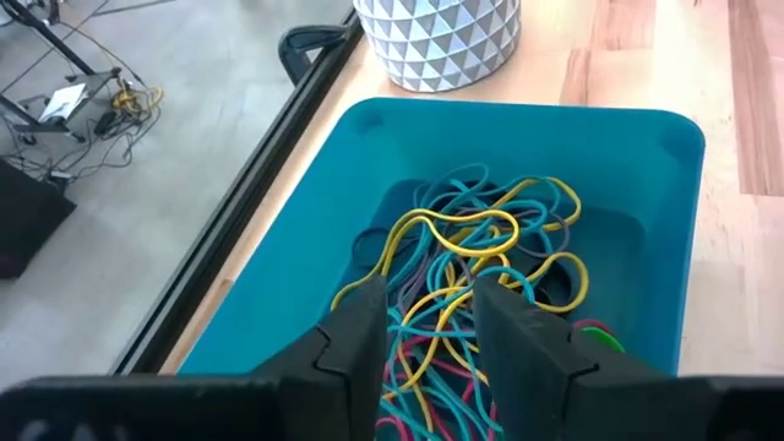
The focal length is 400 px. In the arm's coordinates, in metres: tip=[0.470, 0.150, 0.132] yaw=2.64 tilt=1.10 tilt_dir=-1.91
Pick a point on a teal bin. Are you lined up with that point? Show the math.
Teal bin: at (625, 153)
Spot straight below the gripper: (479, 393)
Offset right in the picture ≈ 0.090 m
Offset up in the picture ≈ 0.097 m
Picture right, in the arm's axes = (cos(yaw), sin(yaw)) = (cos(2.64), sin(2.64)) = (-0.877, 0.481)
Picture up, in the arm's axes = (-sin(yaw), cos(yaw)) = (-0.481, -0.877)
Move = offset right · picture right + offset up · picture up = 0.090 · (-0.877, 0.481) + 0.097 · (-0.481, -0.877) = (-0.126, -0.042) m
Goal = tip + move = (0.470, 0.150) + (-0.126, -0.042) = (0.344, 0.108) m
Length of the move = √((-0.126)² + (-0.042)²) = 0.133 m
Lined up (within 0.02 m)? 0.133 ≥ 0.02, so no
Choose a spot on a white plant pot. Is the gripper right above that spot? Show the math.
White plant pot: at (442, 41)
Spot straight below the gripper: (479, 393)
Offset right in the picture ≈ 0.013 m (measured in the arm's xy plane; from this camera angle, the point appears left of the landing spot)
Offset up in the picture ≈ 0.236 m
Picture right, in the arm's axes = (cos(yaw), sin(yaw)) = (cos(2.64), sin(2.64)) = (-0.877, 0.481)
Picture up, in the arm's axes = (-sin(yaw), cos(yaw)) = (-0.481, -0.877)
Move = offset right · picture right + offset up · picture up = 0.013 · (-0.877, 0.481) + 0.236 · (-0.481, -0.877) = (-0.125, -0.201) m
Goal = tip + move = (0.470, 0.150) + (-0.125, -0.201) = (0.345, -0.051) m
Length of the move = √((-0.125)² + (-0.201)²) = 0.237 m
Lined up (within 0.02 m)? 0.237 ≥ 0.02, so no
